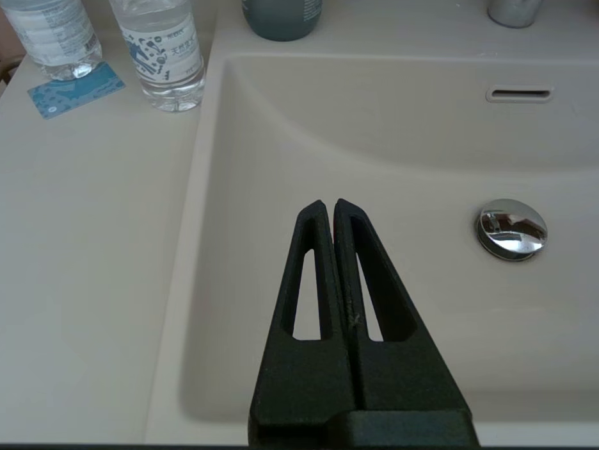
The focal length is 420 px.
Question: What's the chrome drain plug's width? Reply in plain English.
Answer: The real-world width of the chrome drain plug is close to 7.0 cm.

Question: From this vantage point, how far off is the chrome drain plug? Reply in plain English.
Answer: Judging by eye, the chrome drain plug is 41.8 cm from the camera.

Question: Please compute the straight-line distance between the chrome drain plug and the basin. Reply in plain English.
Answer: The distance of the chrome drain plug from the basin is about 14.7 cm.

